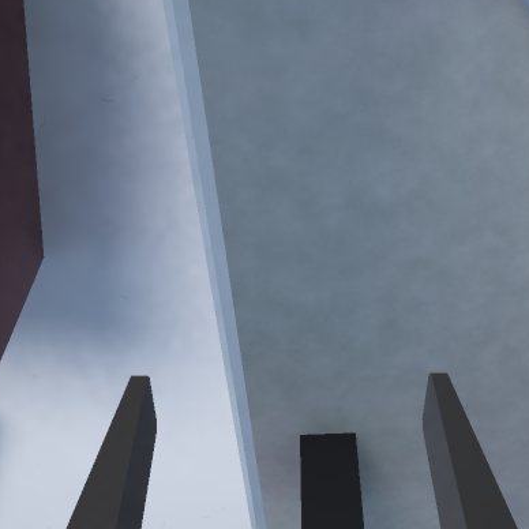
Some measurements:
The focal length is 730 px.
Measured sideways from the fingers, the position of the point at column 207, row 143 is 2.5cm left.
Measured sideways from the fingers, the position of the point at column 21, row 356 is 9.4cm left.
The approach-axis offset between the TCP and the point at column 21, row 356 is 9.7cm.
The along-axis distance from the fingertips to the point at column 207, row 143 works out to 12.0cm.
